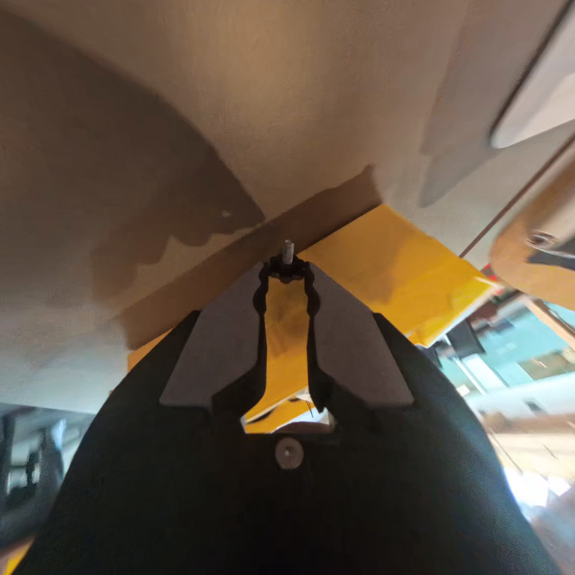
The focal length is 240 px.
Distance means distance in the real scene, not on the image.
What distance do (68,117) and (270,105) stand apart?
7.7cm

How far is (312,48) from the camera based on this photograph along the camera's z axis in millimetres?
98

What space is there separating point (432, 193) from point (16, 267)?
295 millimetres

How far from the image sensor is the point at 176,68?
0.09 metres

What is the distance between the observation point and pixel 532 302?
4.52 metres

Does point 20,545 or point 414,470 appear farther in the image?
point 20,545

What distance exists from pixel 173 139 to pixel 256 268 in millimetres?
66

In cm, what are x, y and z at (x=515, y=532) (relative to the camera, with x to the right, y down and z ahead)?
(4.0, 4.3, 4.3)

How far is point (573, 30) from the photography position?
13.9 centimetres

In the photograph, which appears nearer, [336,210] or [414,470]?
[414,470]

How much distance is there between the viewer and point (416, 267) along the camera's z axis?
163 millimetres

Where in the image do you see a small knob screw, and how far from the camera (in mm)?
[287,262], 138 mm

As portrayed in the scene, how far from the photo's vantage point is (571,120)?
224 mm

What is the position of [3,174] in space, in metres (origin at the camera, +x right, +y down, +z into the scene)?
(-0.106, -0.042, 0.090)

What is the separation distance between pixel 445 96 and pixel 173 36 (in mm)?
150

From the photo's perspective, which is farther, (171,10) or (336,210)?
(336,210)

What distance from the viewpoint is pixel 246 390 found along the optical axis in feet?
0.23

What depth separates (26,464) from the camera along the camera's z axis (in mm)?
1746
